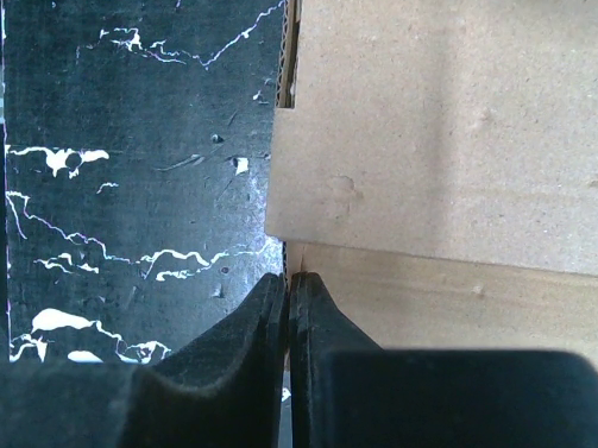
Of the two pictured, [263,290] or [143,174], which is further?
[143,174]

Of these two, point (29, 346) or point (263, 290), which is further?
point (29, 346)

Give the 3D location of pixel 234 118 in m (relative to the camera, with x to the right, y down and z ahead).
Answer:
(-0.023, -0.037, 0.166)

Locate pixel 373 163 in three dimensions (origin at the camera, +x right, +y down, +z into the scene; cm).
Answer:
(1.7, -1.4, 10.7)

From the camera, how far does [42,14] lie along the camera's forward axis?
0.581 feet

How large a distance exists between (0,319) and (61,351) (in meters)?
0.03

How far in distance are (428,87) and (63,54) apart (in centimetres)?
14.2

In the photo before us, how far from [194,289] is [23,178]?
0.08 metres

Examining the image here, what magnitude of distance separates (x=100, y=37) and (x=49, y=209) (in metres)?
0.07

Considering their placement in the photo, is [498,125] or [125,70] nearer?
[498,125]

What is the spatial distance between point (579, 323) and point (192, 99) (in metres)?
0.14

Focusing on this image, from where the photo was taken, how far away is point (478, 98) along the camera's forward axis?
101mm

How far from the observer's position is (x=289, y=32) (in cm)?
10.7

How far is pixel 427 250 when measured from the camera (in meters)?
0.11

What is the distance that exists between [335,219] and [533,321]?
5.6cm

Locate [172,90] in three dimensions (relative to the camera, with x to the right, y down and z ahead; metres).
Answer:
(-0.045, -0.048, 0.170)

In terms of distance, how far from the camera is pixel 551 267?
0.331 ft

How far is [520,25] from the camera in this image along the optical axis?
0.10 m

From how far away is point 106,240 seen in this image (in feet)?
0.59

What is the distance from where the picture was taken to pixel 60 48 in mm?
177

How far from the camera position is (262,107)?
0.16m
